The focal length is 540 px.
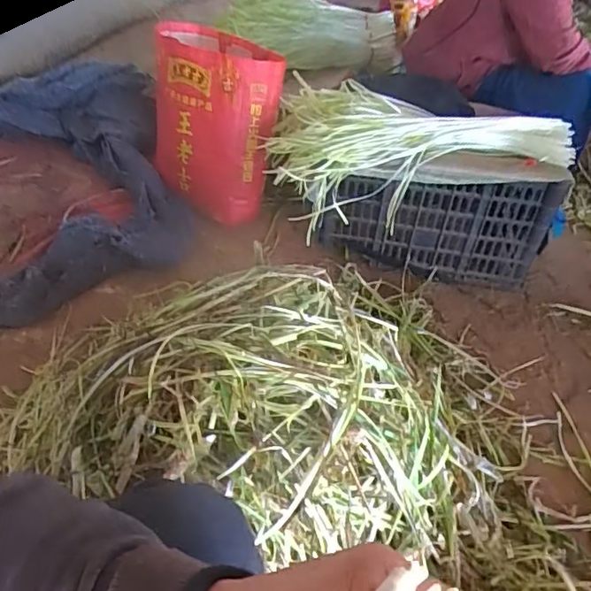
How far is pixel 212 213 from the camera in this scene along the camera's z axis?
1.437 meters

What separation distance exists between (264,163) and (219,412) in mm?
730

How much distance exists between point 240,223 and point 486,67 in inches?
28.22

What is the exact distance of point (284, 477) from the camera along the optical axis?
606mm

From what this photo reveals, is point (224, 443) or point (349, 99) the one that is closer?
point (224, 443)

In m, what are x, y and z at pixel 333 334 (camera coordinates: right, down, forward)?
(0.050, 0.053, 0.726)

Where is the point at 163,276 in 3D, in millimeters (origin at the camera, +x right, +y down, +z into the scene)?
(-289, -42, 1186)

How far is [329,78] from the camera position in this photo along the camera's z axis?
1581 mm

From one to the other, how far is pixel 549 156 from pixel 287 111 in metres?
0.568

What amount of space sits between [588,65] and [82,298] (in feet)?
4.173

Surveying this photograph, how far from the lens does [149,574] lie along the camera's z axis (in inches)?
10.48

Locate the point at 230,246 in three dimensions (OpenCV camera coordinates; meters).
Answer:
(-0.155, -0.117, 1.295)

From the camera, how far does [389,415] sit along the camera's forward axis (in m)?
0.712

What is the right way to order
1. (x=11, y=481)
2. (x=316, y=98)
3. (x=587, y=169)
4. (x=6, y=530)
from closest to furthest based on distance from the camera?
(x=6, y=530) < (x=11, y=481) < (x=316, y=98) < (x=587, y=169)

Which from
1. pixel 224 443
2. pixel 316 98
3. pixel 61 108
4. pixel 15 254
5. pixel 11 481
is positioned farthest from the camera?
pixel 61 108

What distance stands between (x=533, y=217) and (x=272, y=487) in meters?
0.861

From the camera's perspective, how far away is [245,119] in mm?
1172

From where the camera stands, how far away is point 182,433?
1.999 feet

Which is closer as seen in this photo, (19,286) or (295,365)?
(295,365)

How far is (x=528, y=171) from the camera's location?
3.735 ft

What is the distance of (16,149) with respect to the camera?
1.579m

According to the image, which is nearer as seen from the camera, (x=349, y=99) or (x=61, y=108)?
(x=349, y=99)

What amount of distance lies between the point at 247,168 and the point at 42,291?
53.1cm
